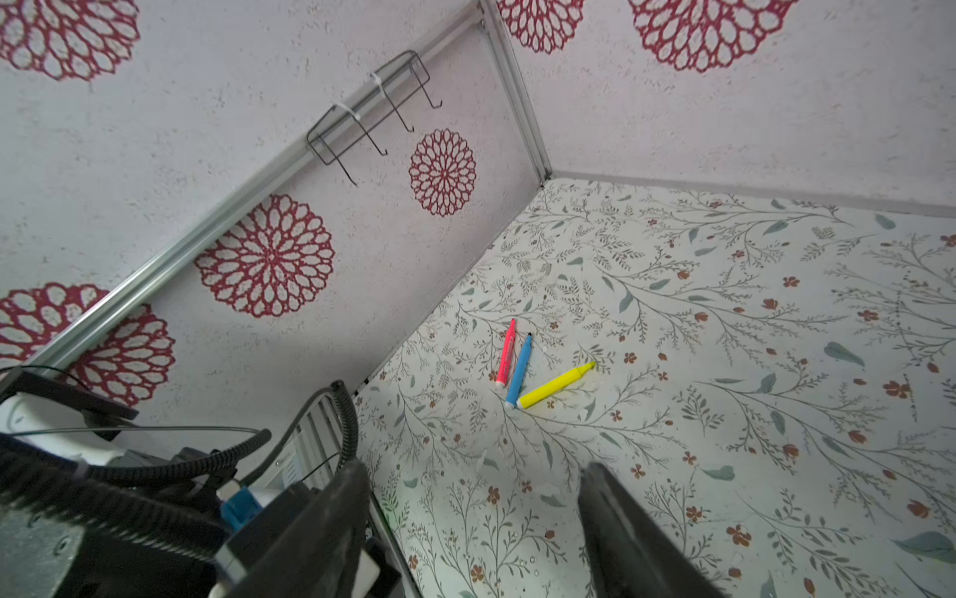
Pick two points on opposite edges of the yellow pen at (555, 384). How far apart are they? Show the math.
Real size ≈ 12.2 cm
Endpoints: (519, 405), (595, 362)
Apparent size = √((595 − 519)² + (405 − 362)²) = 87 px
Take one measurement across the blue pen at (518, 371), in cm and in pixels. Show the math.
Real size ≈ 11.7 cm
Endpoints: (509, 407), (529, 333)
Apparent size = √((529 − 509)² + (407 − 333)²) = 77 px
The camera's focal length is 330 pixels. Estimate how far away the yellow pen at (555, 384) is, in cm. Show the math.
Distance = focal length × real size ÷ apparent size = 330 × 12.2 ÷ 87 = 46.3 cm
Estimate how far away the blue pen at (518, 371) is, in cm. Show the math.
Distance = focal length × real size ÷ apparent size = 330 × 11.7 ÷ 77 = 50.1 cm
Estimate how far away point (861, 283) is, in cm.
38.4
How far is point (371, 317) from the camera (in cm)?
73.0
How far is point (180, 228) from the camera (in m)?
0.498
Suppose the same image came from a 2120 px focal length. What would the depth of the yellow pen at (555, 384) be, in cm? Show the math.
Distance = focal length × real size ÷ apparent size = 2120 × 12.2 ÷ 87 = 297.3 cm
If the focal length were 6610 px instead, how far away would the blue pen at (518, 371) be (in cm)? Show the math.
Distance = focal length × real size ÷ apparent size = 6610 × 11.7 ÷ 77 = 1004.4 cm
